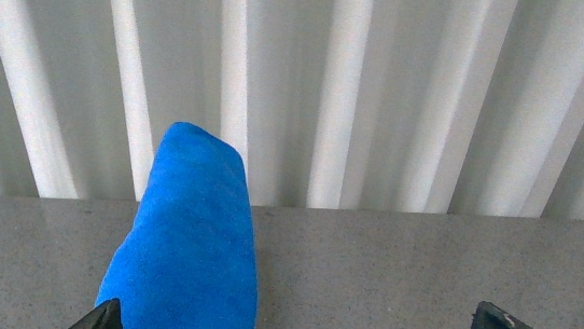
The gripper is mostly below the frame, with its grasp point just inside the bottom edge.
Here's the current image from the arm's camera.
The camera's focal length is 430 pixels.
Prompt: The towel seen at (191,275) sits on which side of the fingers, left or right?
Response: I'd say left.

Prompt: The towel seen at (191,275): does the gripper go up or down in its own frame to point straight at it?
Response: You'd move down.

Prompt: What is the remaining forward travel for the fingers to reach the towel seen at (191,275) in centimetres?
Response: Roughly 17.7 cm.

